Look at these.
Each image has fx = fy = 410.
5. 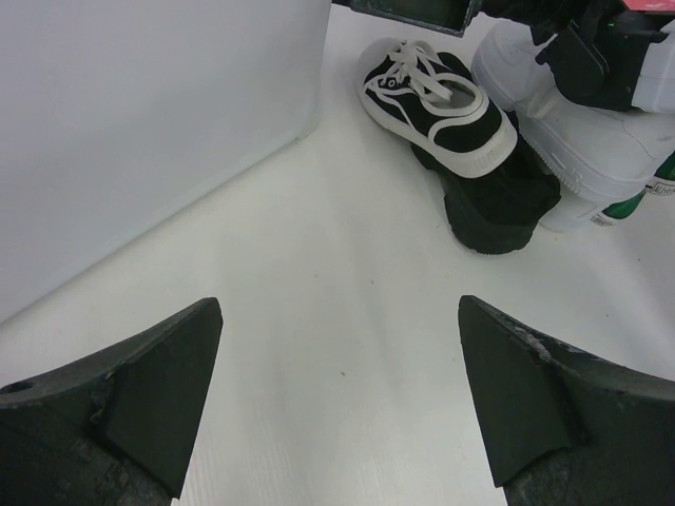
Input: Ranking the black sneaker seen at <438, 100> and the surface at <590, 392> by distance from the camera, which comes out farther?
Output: The black sneaker seen at <438, 100>.
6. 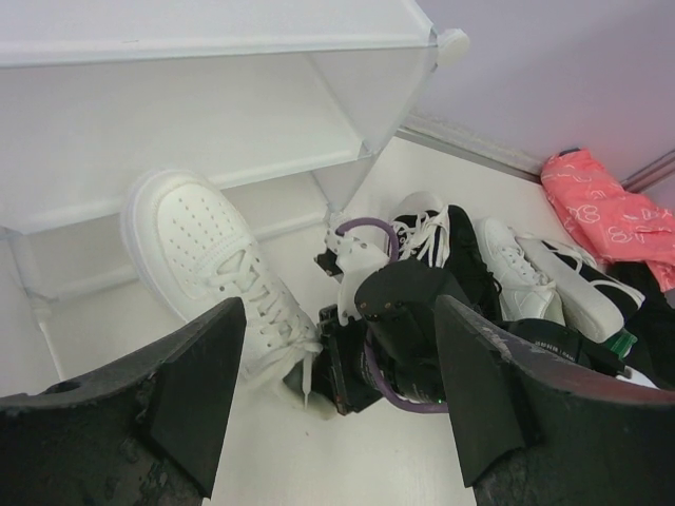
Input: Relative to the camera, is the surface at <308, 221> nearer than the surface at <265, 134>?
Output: No.
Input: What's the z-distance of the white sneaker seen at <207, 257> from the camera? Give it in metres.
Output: 0.323 metres.
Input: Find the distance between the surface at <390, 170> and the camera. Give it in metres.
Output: 0.744 metres.
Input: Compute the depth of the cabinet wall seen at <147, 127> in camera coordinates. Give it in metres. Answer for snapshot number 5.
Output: 0.318 metres.
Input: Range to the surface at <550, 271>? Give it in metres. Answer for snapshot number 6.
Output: 0.633 metres.
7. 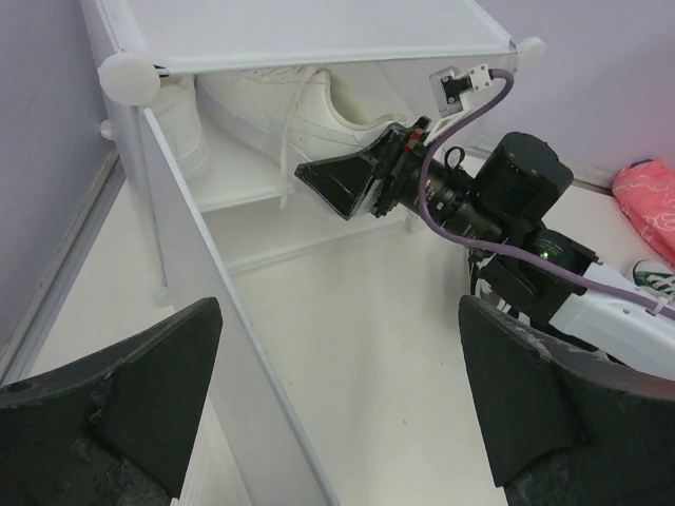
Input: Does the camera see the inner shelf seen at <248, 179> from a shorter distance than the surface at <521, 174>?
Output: No.
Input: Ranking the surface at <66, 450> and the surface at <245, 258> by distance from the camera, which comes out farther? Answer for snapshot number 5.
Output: The surface at <245, 258>.
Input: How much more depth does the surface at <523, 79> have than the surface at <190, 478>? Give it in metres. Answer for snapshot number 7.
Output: 0.318 metres.
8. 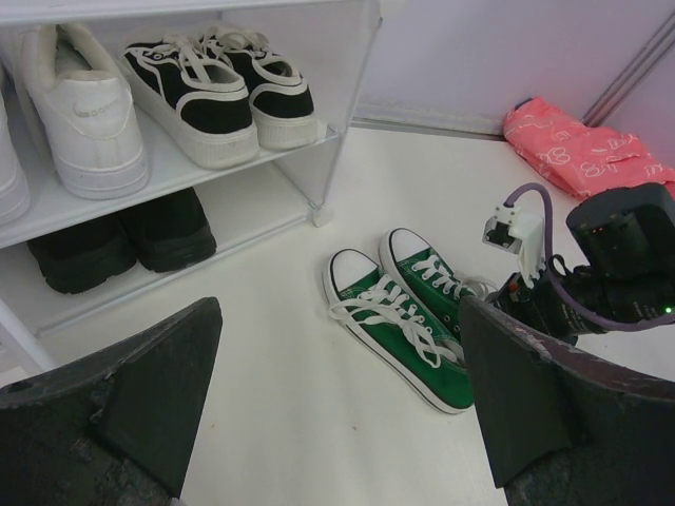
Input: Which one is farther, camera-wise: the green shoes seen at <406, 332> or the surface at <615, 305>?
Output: The green shoes seen at <406, 332>.
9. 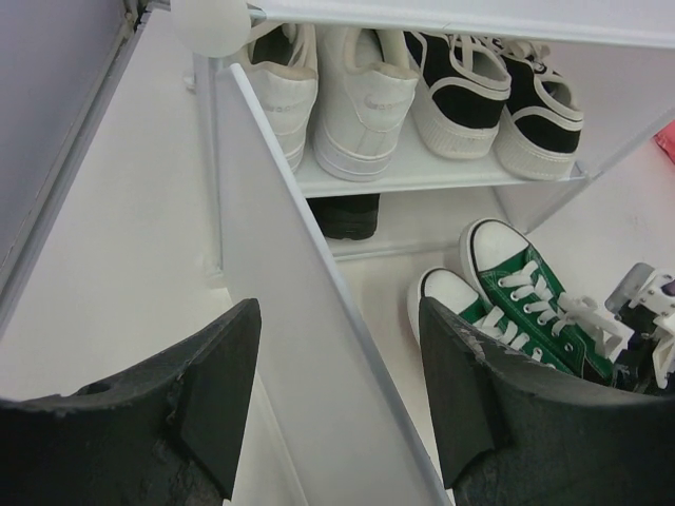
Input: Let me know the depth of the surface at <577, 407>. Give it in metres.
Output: 0.048 metres.
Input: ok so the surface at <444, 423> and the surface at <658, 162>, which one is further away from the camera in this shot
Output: The surface at <658, 162>.
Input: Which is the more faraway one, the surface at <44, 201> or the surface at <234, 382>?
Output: The surface at <44, 201>.
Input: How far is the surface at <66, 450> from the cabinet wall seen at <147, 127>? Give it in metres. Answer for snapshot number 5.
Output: 0.303 metres.
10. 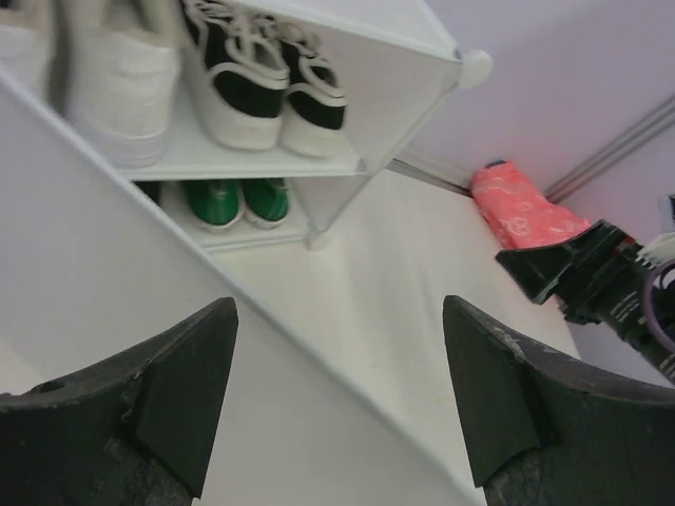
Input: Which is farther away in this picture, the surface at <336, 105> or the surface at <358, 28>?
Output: The surface at <336, 105>.
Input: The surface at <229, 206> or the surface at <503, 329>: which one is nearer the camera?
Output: The surface at <503, 329>.
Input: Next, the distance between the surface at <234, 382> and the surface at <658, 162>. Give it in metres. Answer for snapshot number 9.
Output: 0.914 metres.
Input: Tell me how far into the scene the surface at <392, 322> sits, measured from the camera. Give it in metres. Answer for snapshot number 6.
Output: 0.271 metres.
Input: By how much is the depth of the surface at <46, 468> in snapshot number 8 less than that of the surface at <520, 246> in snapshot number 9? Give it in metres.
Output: 0.406 metres.
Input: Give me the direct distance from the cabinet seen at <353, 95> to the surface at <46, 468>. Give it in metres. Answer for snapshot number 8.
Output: 0.464 metres.
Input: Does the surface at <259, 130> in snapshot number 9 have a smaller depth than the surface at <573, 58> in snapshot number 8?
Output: Yes.
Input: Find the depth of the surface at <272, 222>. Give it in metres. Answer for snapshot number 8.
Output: 0.584 metres.
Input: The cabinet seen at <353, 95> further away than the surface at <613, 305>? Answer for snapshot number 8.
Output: Yes.
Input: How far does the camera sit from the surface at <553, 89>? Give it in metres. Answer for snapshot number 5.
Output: 0.424 metres.
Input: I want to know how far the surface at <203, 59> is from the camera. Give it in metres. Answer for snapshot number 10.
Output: 0.395 metres.
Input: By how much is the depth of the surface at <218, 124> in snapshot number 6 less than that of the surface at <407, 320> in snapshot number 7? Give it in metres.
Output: 0.143 metres.
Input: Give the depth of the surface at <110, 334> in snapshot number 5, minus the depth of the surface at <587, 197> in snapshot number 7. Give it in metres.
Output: -0.502 metres.
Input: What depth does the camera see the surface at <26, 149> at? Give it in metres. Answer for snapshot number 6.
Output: 0.363 metres.
